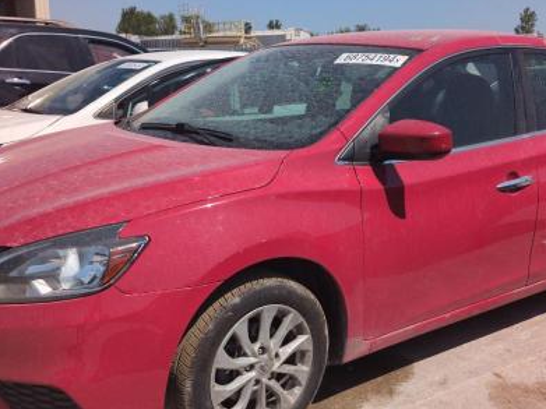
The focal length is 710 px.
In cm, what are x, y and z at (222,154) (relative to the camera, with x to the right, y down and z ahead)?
(-21, -21, 298)

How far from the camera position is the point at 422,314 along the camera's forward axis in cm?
332

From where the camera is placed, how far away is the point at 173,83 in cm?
573

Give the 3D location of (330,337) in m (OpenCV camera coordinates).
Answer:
(0.25, 0.58, 3.10)

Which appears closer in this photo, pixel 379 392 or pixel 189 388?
pixel 189 388

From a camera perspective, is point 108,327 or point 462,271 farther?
point 462,271

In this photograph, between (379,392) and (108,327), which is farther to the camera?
(379,392)

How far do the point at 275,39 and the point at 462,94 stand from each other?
71.5 feet

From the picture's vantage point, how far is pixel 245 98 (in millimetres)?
3597

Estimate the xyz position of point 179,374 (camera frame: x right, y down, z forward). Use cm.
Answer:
(-34, 62, 257)

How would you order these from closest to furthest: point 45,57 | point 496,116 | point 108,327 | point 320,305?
point 108,327 < point 320,305 < point 496,116 < point 45,57

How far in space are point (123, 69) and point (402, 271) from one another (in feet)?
11.5

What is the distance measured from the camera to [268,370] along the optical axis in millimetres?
2800

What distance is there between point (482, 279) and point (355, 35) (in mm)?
1508

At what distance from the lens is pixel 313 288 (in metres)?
2.98

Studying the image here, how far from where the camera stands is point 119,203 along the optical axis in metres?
2.56

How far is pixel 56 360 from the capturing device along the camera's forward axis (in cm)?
235

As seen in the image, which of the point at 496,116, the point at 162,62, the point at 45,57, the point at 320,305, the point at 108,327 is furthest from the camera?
the point at 45,57

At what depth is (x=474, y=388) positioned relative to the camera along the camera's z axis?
3.43 m

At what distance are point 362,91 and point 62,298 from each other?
64.3 inches

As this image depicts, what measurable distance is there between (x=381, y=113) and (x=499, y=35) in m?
1.14

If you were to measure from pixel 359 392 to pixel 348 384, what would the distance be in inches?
4.1

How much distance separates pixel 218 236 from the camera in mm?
2565
